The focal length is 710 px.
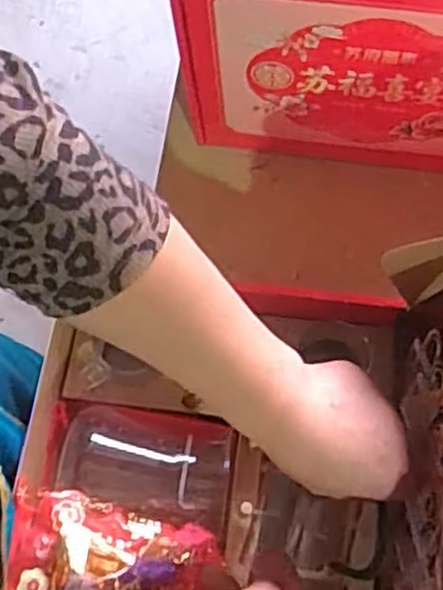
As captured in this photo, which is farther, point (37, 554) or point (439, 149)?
point (439, 149)

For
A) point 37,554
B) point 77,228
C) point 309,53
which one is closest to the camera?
point 77,228

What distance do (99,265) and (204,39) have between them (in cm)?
32.0

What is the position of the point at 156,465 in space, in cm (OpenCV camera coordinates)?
(-5.0, 13.3, 57.8)

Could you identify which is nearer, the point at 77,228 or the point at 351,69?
the point at 77,228

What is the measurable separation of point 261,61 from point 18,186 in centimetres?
35.6

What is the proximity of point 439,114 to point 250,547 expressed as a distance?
1.329 feet

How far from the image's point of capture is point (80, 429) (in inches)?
22.96

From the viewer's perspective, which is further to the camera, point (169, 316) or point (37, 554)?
point (37, 554)

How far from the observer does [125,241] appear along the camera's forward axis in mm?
332

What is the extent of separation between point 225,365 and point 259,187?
1.232 feet

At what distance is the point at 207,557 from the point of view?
51.7cm

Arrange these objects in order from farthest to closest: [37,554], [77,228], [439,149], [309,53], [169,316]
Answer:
[439,149], [309,53], [37,554], [169,316], [77,228]

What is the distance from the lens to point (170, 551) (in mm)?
503

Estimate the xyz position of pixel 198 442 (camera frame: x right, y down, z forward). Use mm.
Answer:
(-17, 120, 599)

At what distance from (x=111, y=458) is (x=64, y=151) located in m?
0.326

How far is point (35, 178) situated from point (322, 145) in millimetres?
446

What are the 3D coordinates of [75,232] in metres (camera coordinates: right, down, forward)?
(-0.065, -0.029, 0.319)

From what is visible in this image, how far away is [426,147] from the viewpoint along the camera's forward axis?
67.0 cm

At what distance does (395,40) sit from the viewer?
0.536 m

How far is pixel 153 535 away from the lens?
1.748 feet

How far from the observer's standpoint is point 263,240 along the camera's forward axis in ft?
2.353

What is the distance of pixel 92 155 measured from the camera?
0.319 m
